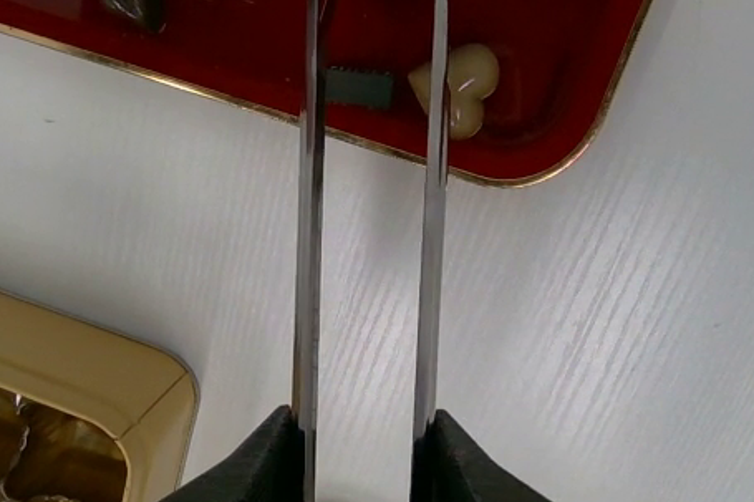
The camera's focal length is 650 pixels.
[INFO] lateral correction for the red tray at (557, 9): right
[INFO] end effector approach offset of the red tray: 12.3 centimeters
